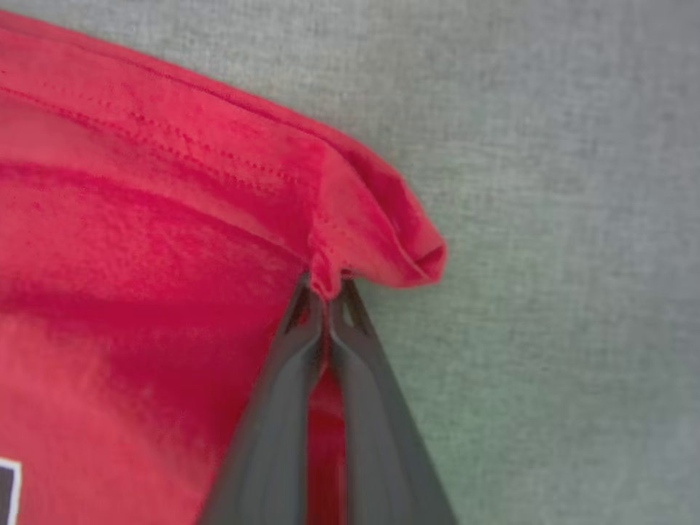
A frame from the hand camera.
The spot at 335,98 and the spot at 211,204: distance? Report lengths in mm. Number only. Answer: 42
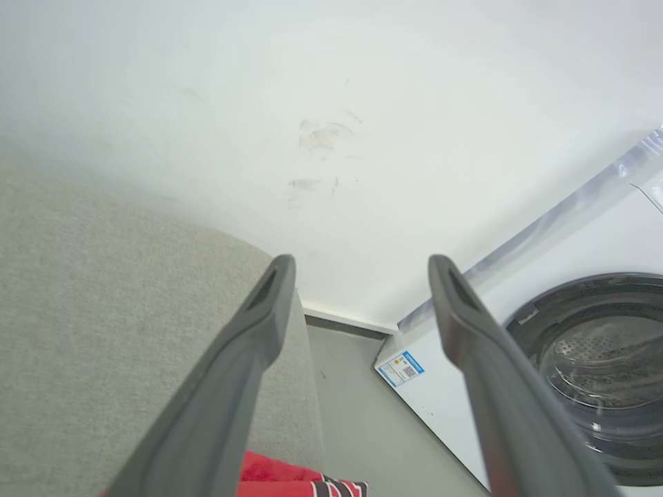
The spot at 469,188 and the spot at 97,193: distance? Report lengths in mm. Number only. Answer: 579
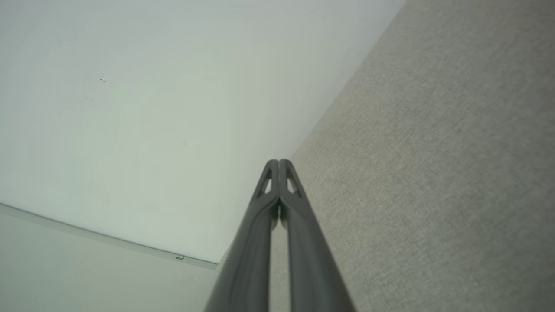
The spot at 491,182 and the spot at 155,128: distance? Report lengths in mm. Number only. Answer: 723
